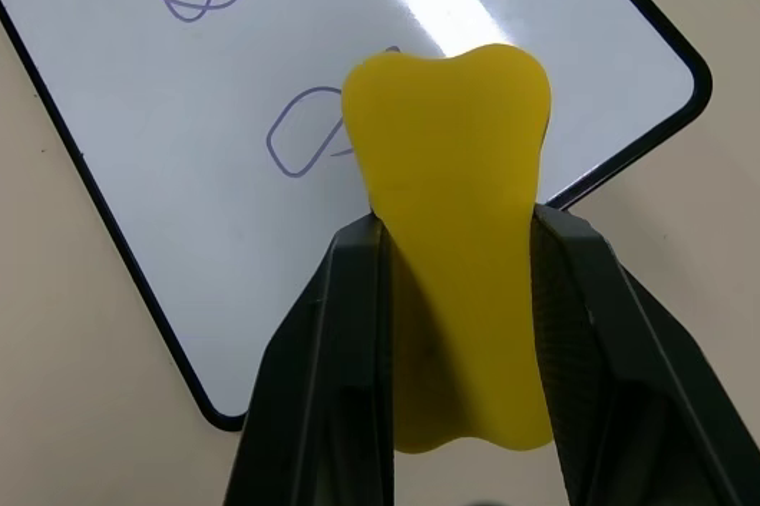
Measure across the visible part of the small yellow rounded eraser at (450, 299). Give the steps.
Real size ~ 6.4 cm
Endpoints: (444, 57), (454, 437)
Apparent size = sqrt((454 - 444)**2 + (437 - 57)**2) = 380 px
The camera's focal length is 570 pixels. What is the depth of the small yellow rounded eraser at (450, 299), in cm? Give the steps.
Depth = focal length * real size / apparent size = 570 * 6.4 / 380 = 9.6 cm
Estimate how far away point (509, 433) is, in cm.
9.3
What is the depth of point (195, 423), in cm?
19.7
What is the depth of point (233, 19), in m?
0.21
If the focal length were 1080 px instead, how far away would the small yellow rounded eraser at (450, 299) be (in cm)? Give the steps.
Depth = focal length * real size / apparent size = 1080 * 6.4 / 380 = 18.2 cm
